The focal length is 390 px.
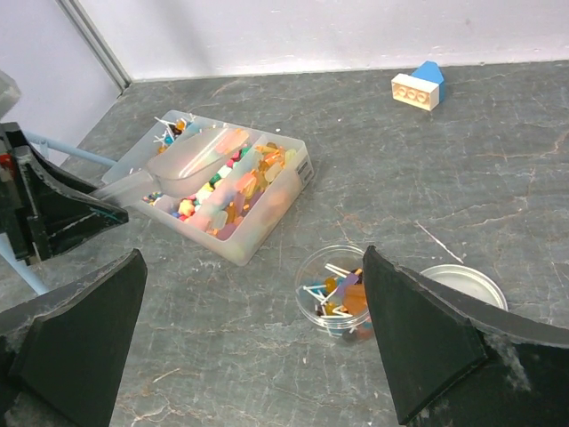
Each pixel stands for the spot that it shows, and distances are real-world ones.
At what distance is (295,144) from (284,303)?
208mm

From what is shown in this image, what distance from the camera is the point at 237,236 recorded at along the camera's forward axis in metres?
0.438

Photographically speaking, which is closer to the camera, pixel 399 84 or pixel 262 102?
pixel 399 84

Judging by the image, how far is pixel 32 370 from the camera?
0.234 ft

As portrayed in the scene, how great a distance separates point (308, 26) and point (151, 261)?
46.3 centimetres

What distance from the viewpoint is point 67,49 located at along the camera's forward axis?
814 millimetres

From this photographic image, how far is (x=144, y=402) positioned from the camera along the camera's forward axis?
0.398 m

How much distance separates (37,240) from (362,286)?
29.0 cm

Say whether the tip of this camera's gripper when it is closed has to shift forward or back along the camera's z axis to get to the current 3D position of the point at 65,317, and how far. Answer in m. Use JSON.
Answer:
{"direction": "back", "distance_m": 0.065}

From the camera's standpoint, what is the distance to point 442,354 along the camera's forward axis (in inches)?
3.47

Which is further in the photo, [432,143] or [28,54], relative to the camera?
[28,54]

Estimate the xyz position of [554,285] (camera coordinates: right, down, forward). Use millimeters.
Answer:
(242, 64, 360)

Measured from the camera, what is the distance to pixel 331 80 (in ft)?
2.156

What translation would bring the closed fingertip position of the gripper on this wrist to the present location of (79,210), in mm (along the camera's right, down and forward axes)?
(-169, -20, 177)

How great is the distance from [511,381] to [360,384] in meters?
0.317

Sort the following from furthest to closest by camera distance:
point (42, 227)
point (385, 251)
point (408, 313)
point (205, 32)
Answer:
1. point (205, 32)
2. point (385, 251)
3. point (42, 227)
4. point (408, 313)

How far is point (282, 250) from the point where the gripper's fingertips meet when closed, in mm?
322

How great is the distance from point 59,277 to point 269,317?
35.4cm

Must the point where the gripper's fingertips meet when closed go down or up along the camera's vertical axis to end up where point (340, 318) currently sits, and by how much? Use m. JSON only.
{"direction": "down", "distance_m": 0.083}

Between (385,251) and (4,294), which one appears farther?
(4,294)

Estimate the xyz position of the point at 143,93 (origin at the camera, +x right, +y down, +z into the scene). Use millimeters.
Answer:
(-317, -269, 842)

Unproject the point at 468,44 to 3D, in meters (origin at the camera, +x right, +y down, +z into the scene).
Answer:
(0.269, -0.249, 0.582)

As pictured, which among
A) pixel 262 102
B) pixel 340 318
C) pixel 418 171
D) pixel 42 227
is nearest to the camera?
pixel 42 227

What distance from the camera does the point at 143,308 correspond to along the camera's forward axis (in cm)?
47.6

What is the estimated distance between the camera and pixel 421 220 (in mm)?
441

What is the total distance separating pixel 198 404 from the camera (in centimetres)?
38.2

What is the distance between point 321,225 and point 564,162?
0.887 ft
